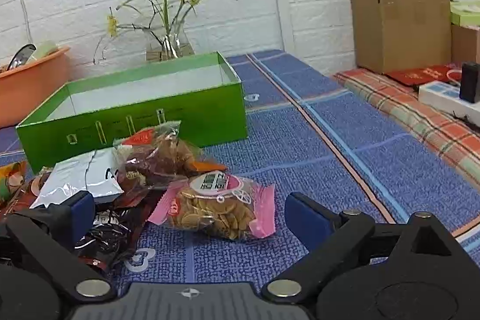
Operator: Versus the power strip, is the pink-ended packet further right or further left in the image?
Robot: left
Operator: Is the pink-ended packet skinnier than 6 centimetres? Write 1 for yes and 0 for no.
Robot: 1
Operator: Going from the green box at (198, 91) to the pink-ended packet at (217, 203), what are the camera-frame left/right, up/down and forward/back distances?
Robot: right: 1.1 centimetres, down: 8.7 centimetres and back: 13.2 centimetres
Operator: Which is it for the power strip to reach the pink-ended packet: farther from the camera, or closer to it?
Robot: closer
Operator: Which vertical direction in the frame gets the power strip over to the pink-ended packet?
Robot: down
